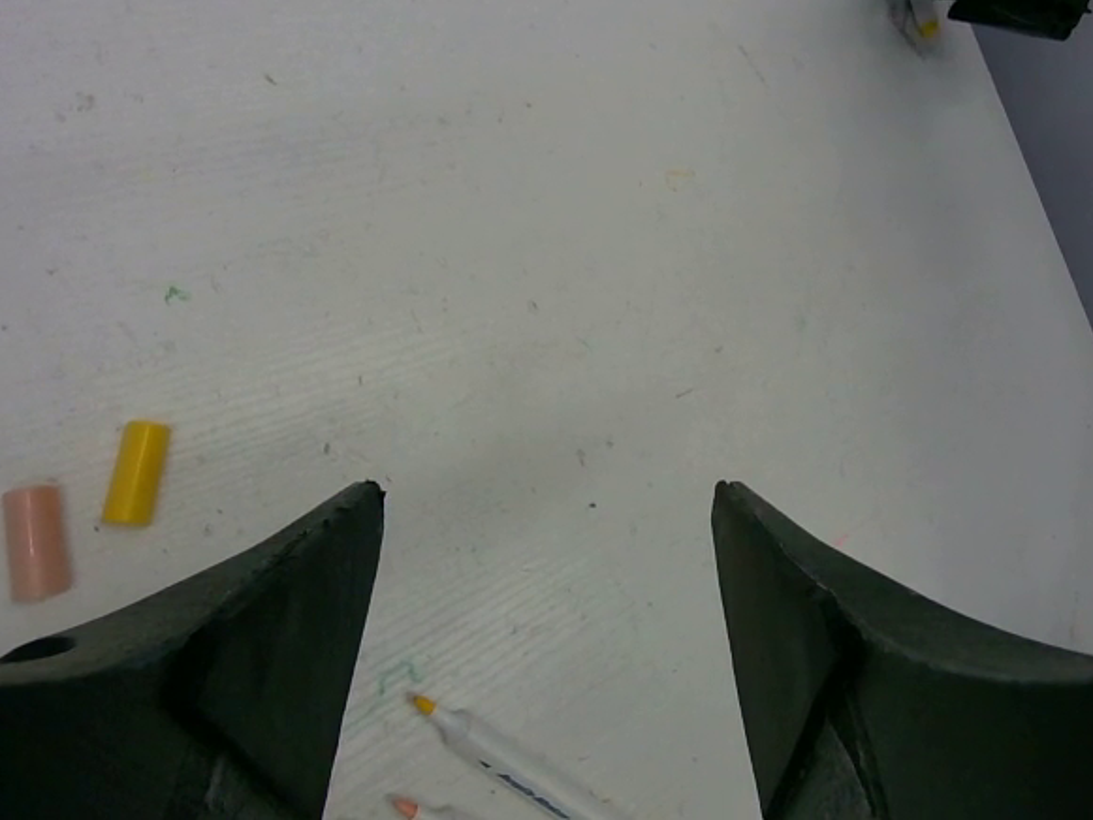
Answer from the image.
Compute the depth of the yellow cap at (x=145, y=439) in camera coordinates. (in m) 0.218 m, roughly.
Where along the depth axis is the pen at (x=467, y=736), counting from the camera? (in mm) Approximately 256 mm.
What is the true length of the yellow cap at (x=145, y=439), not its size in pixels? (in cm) 3.0 cm or so.
